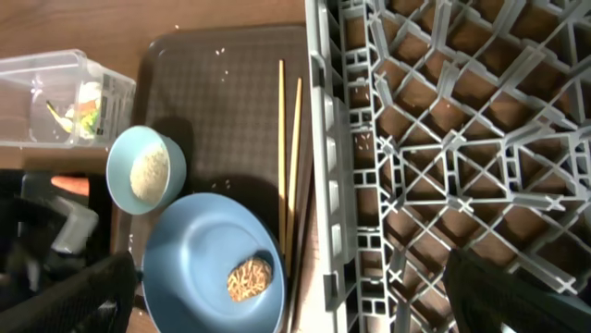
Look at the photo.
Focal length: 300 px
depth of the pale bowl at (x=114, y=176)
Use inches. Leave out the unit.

16.9

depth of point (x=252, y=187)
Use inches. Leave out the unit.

15.2

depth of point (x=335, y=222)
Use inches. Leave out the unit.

10.7

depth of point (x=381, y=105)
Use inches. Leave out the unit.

12.8

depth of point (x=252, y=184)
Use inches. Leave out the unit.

15.2

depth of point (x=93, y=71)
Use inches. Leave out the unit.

15.9

